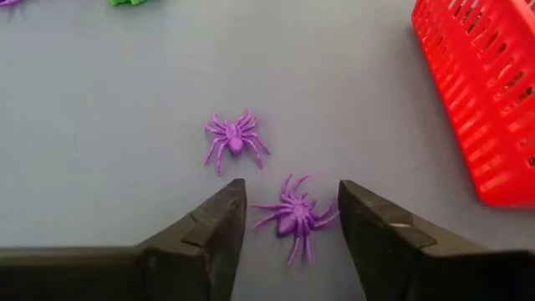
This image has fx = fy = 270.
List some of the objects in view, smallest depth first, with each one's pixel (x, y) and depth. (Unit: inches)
1. purple toy spider: [295, 215], 4.2 in
2. red plastic basket: [480, 54], 4.5 in
3. purple toy spider: [234, 135], 4.7 in

